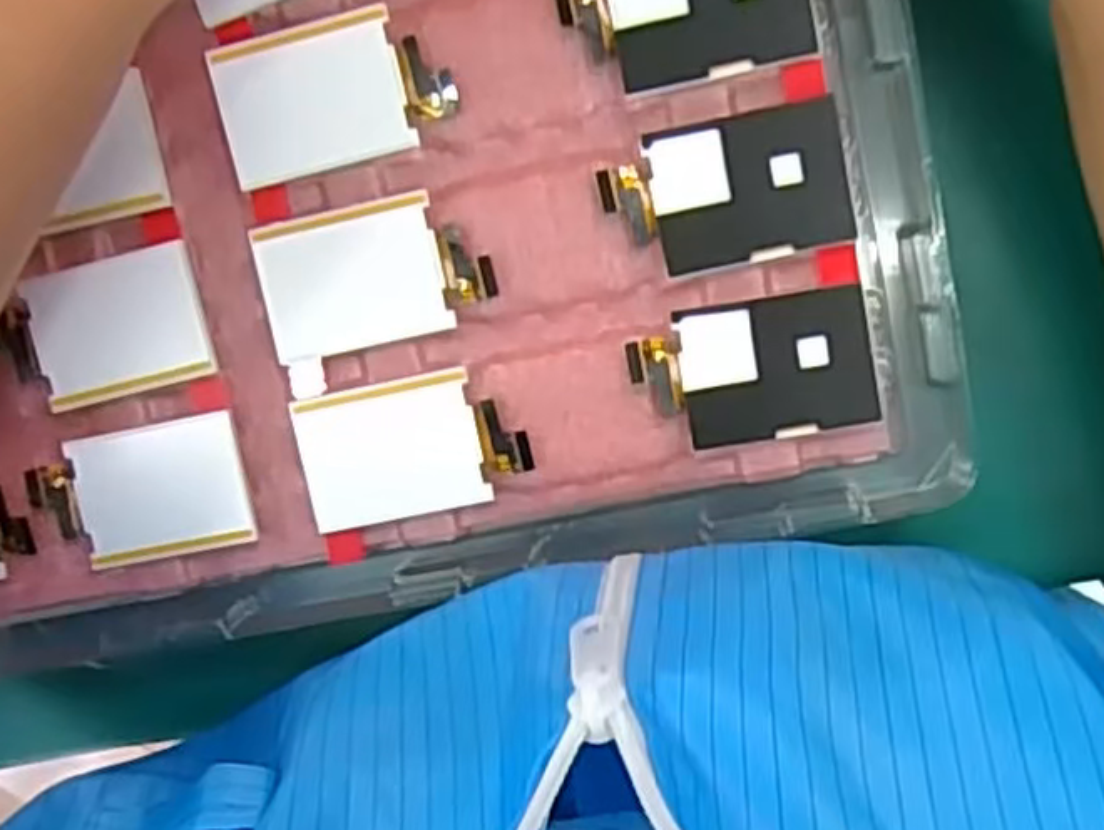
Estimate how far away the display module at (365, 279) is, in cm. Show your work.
Opposite edges: (263, 299), (441, 256)
Physical span ≈ 4.6 cm
Span in pixels = √((441 − 263)² + (299 − 256)²) = 183 px
Focal length ≈ 1120 px
Distance = focal length × physical span ÷ span in pixels = 1120 × 4.6 ÷ 183 = 28.2 cm
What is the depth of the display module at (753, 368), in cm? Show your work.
Opposite edges: (629, 379), (869, 341)
Physical span ≈ 5.9 cm
Span in pixels = √((869 − 629)² + (379 − 341)²) = 243 px
Distance = focal length × physical span ÷ span in pixels = 1120 × 5.9 ÷ 243 = 27.2 cm
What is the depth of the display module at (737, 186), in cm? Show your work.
Opposite edges: (650, 207), (846, 167)
Physical span ≈ 4.8 cm
Span in pixels = √((846 − 650)² + (207 − 167)²) = 200 px
Distance = focal length × physical span ÷ span in pixels = 1120 × 4.8 ÷ 200 = 26.9 cm
